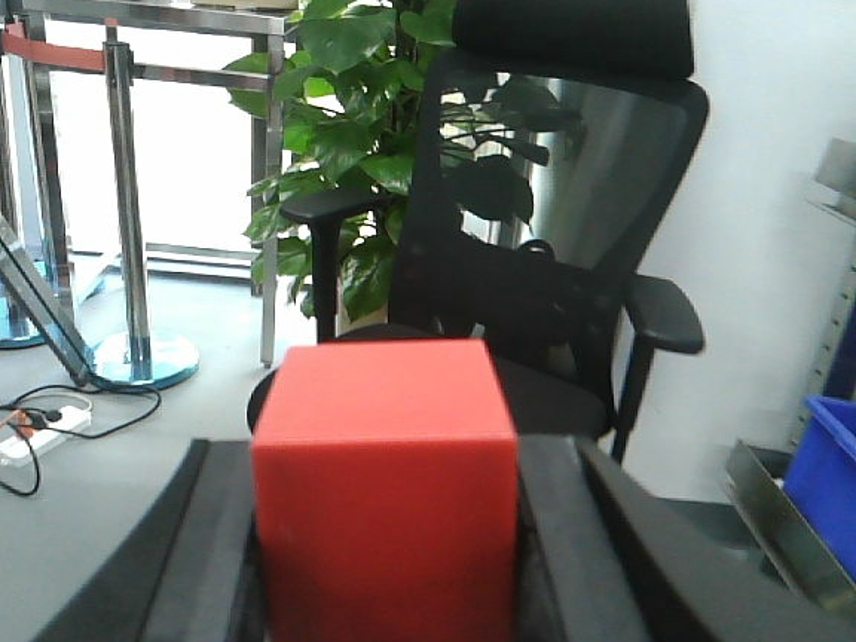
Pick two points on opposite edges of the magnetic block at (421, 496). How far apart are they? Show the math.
Actual size ≈ 3.1 cm
Opposite edges: (257, 500), (517, 495)
Apparent size = √((517 - 257)² + (500 - 495)²) = 260 px
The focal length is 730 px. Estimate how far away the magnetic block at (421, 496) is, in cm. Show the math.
Distance = focal length · actual size / apparent size = 730 · 3.1 / 260 = 8.7 cm
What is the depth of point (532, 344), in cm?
134.0
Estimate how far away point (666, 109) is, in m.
1.17
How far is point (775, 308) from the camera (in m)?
1.35
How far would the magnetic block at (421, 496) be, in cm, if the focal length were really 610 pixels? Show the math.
Distance = focal length · actual size / apparent size = 610 · 3.1 / 260 = 7.3 cm
